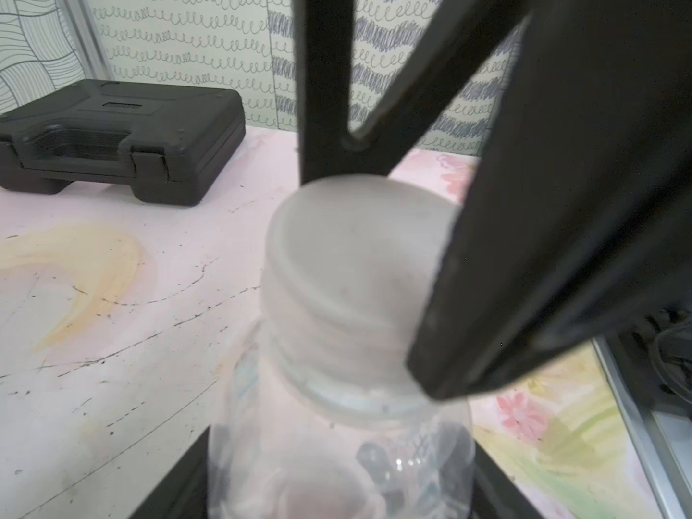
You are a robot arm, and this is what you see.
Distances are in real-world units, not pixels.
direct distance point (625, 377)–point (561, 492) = 0.099 metres.
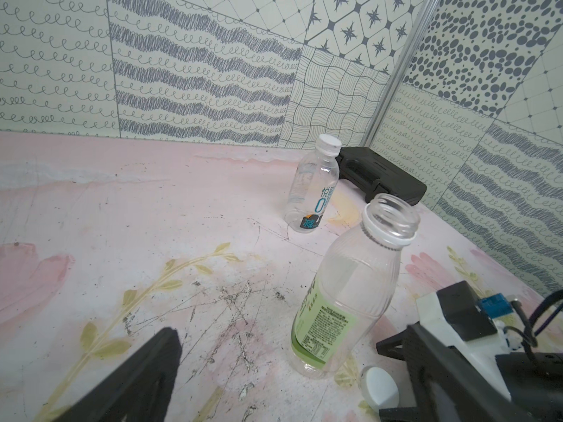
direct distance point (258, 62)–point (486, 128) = 0.631 metres.
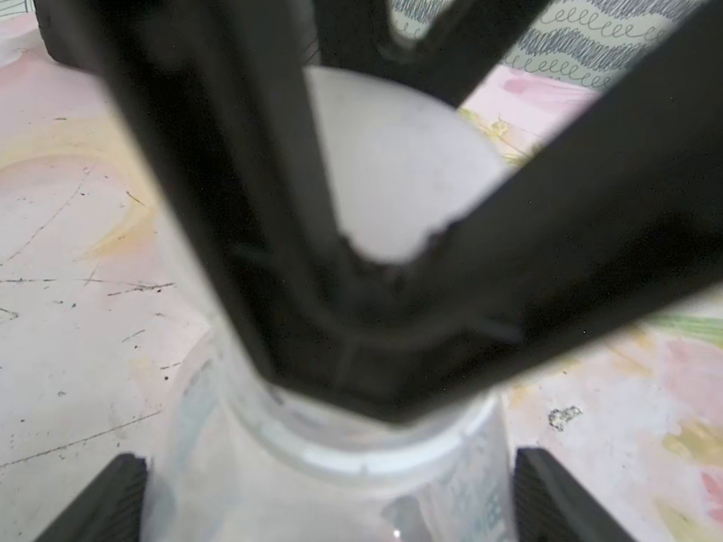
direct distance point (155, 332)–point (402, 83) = 0.212 metres.
